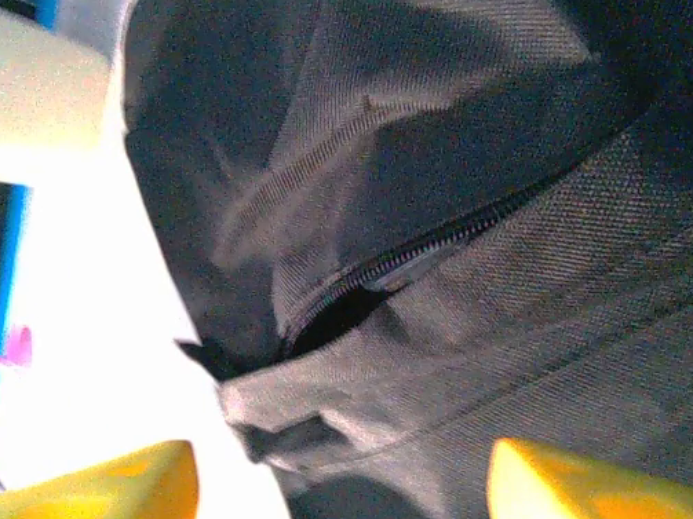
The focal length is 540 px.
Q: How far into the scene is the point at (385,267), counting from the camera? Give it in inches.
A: 5.7 inches
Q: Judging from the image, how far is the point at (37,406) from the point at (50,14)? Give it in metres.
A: 0.394 metres
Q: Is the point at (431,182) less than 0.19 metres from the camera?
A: yes
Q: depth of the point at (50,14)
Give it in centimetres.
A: 54.5 centimetres
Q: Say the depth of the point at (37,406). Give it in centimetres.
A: 50.2 centimetres
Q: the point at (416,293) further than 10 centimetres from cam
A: yes
